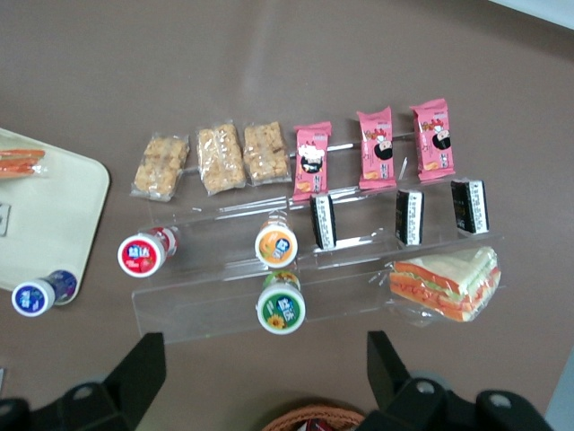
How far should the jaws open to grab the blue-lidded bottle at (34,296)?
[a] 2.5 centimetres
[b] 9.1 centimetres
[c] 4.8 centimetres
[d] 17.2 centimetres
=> c
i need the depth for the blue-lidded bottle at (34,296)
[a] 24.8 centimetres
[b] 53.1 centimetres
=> b
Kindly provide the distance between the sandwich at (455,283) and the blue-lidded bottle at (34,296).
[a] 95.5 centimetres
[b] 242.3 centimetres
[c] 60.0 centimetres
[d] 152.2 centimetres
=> c
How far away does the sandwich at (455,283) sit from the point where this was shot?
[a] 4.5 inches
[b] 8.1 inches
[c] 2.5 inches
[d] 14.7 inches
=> d
